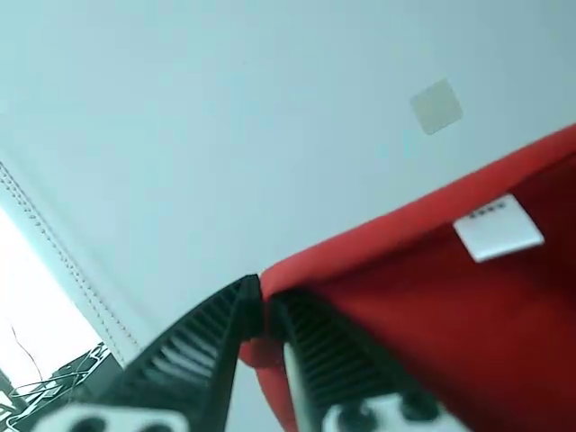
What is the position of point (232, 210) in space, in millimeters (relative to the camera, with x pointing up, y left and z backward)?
(9, 78, -585)

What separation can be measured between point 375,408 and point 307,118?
0.53 m

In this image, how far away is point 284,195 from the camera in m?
0.59

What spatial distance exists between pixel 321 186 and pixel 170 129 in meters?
0.23

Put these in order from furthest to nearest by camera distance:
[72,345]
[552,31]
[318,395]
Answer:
[72,345], [552,31], [318,395]

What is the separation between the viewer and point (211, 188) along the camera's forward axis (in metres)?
0.58

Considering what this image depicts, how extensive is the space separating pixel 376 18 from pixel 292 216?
0.985 feet

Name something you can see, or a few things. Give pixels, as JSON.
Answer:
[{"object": "red shirt", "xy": [432, 307]}]

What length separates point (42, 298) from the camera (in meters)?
0.72

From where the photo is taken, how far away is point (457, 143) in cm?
57.9

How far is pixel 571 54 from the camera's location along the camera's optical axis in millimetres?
565

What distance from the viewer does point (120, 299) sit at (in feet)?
1.90

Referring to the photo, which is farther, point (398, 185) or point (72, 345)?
point (72, 345)

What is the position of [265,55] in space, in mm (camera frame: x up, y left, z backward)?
(226, 30, -571)

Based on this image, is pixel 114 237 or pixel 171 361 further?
pixel 114 237

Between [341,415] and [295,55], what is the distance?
22.13 inches

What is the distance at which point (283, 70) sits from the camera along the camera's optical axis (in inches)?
22.56

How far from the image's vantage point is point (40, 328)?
0.72m
